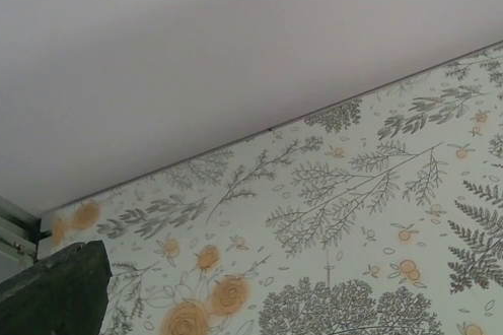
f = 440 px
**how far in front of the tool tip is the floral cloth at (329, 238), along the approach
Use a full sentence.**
Looking down the gripper's axis, the fingertips are behind the floral cloth at (329, 238) by 8.1 inches.

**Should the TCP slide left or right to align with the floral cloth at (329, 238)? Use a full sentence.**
Relative to the gripper, the floral cloth at (329, 238) is on the right.

